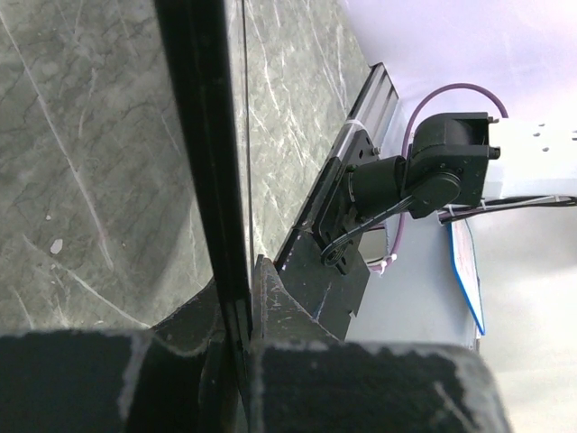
Determine whether the spot at pixel (554, 225) is positioned at a distance of less than 20 inches from the camera. Return a boolean.
=> false
Is the spot at pixel (318, 102) nearer to the point the photo was taken from than the spot at pixel (526, 354)? Return a boolean.
=> true
Say the depth of the spot at pixel (160, 74). I need it in inches. Digits only.
=> 10.6
